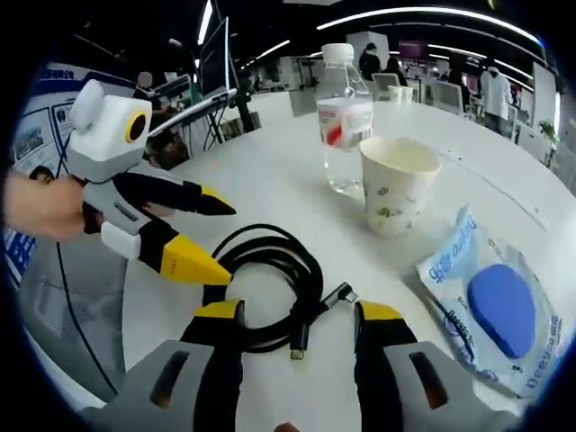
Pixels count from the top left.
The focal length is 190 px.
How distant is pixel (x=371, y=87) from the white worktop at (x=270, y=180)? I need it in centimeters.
308.2 cm

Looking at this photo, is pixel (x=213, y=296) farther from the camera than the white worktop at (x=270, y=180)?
nope

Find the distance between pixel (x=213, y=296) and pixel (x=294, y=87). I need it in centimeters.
566.1 cm

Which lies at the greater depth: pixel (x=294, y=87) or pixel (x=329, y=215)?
pixel (x=294, y=87)

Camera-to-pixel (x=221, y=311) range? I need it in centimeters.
8.9 cm

